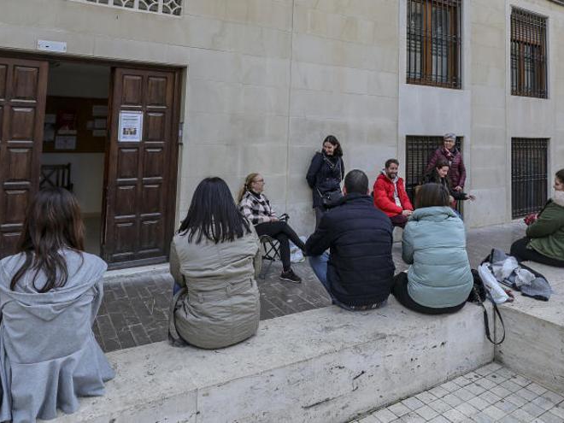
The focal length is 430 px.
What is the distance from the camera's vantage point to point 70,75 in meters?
9.95

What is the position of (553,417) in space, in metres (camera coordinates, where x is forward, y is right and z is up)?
(3.04, 2.02, -1.53)

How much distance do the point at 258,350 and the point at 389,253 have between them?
1356mm

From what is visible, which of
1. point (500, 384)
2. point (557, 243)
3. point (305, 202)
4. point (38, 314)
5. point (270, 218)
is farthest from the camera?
point (305, 202)

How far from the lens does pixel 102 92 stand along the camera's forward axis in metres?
10.4

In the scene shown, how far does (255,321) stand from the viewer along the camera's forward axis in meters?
3.15

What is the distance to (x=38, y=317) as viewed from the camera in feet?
7.50

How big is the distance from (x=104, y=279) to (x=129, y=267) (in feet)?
1.57

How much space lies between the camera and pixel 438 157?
26.1 ft

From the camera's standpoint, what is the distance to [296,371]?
113 inches

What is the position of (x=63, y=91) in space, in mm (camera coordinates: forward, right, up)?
(9980, -4787, 2660)

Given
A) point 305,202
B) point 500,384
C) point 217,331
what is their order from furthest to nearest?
point 305,202 > point 500,384 > point 217,331

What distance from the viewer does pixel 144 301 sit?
4971 millimetres

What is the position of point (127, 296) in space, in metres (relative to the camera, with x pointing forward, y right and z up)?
(5.12, -1.75, -0.98)

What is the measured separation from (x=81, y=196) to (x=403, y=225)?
7751 millimetres

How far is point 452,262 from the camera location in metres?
3.40

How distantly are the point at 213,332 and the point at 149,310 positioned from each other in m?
1.99

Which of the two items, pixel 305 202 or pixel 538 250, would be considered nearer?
pixel 538 250

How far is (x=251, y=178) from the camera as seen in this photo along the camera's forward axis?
6143 millimetres

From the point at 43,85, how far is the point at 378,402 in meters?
5.40

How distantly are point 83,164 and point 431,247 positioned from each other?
930cm

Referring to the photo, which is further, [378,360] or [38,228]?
[378,360]

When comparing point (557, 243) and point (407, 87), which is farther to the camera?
point (407, 87)
